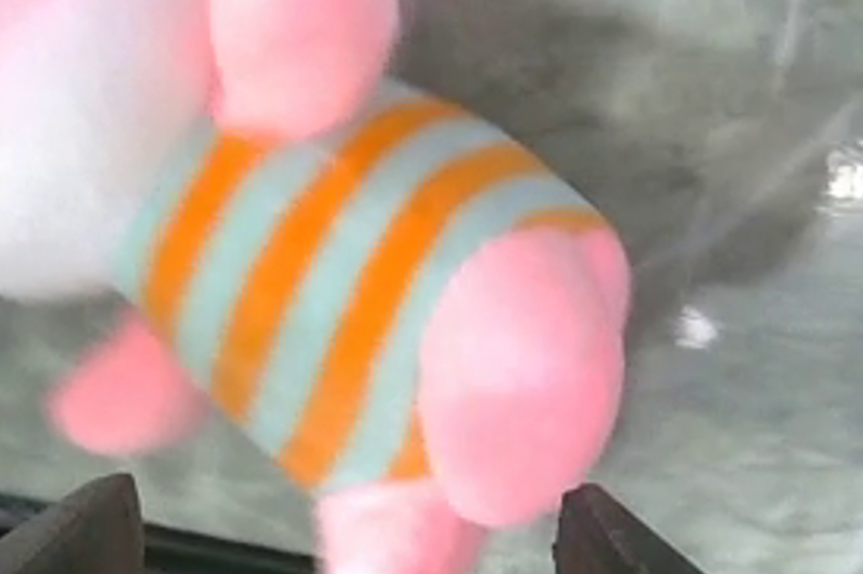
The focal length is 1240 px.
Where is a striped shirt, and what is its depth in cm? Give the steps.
Location: (293, 265)
Opposite edges: (229, 415), (447, 108)
Apparent span = √((447 - 229)² + (415 - 108)²) = 377 px
Physical span ≈ 6.6 cm
Depth = focal length · physical span / apparent span = 1240 · 6.6 / 377 = 21.7 cm
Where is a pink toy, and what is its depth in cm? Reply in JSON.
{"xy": [105, 83], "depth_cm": 20.0}
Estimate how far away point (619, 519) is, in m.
0.13
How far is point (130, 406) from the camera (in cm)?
27.1
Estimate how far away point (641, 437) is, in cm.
26.2
